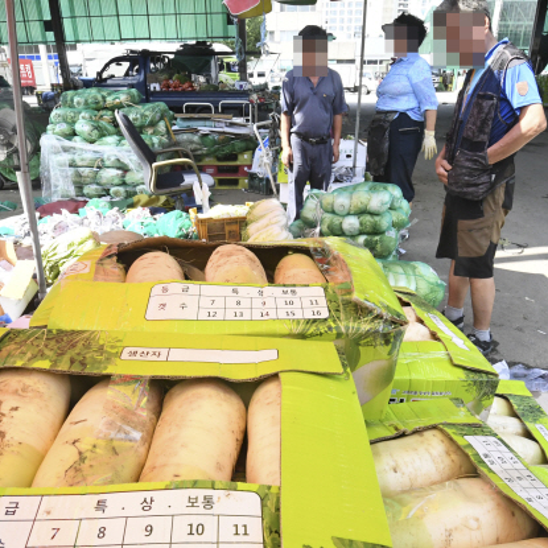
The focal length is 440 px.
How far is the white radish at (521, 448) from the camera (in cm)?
157.5
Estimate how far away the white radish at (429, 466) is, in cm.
122.9
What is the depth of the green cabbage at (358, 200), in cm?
355.7
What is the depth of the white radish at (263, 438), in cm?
99.4
